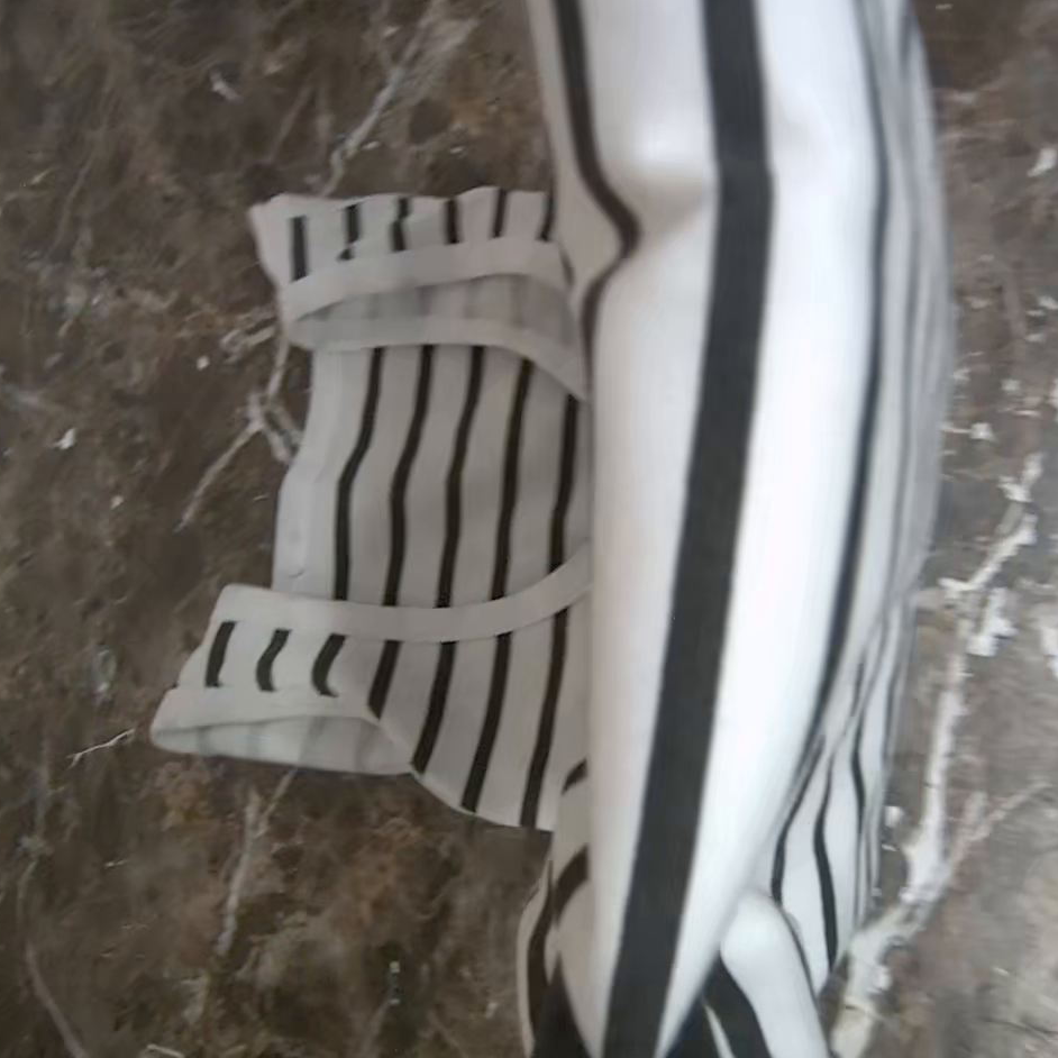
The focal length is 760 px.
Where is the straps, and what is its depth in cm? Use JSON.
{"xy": [392, 480], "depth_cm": 25.5}
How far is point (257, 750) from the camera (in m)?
0.25
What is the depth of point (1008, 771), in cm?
21.9
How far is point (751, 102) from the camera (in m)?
0.06
